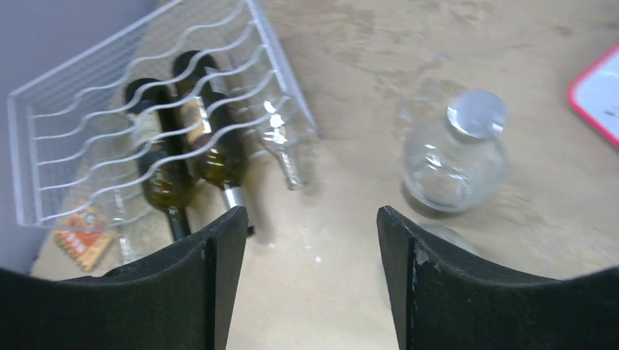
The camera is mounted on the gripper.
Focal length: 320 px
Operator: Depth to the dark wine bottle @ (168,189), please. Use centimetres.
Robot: Approx. 44.3 cm
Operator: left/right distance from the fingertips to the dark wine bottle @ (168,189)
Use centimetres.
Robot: 20.4 cm left
